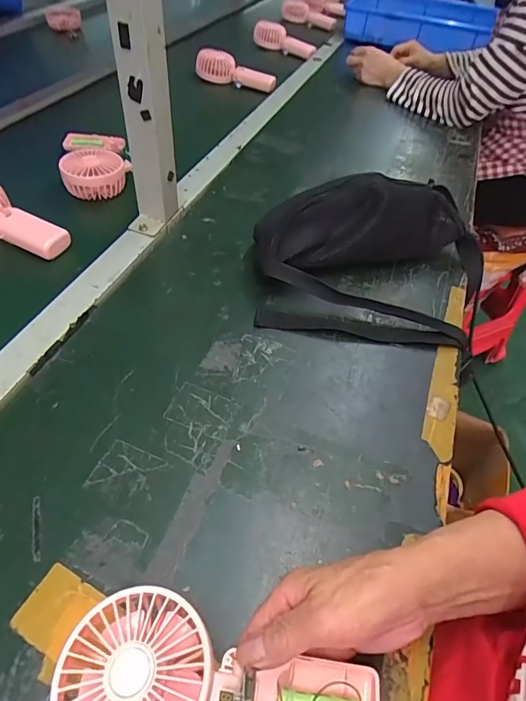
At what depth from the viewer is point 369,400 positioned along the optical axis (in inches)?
16.91

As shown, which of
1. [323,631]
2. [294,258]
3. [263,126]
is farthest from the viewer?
[263,126]

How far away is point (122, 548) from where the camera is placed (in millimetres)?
330

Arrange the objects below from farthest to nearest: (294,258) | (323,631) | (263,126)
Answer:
1. (263,126)
2. (294,258)
3. (323,631)

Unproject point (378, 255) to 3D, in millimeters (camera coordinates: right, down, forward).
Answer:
(146, -120, 552)

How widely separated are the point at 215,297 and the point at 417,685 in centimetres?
39.9

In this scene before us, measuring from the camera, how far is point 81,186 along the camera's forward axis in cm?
60.5

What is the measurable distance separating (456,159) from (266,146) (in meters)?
0.35

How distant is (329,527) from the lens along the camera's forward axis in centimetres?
34.8

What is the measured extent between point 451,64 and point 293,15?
0.67 m

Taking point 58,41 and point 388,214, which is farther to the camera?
point 58,41

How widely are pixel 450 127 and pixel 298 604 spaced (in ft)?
3.06

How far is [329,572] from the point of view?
265 mm

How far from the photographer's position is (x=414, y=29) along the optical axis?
1220mm

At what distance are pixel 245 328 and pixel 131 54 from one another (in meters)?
0.30

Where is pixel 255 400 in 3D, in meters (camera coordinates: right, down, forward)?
(-0.008, 0.049, 0.423)

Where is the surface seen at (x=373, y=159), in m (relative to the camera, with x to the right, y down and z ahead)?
(0.200, -0.344, 0.786)

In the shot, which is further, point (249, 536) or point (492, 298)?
point (492, 298)

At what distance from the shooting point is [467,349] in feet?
1.70

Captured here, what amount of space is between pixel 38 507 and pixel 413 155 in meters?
0.78

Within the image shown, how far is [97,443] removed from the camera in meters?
0.38

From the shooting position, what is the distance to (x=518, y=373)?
4.543 feet

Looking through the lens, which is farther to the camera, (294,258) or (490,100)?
(490,100)
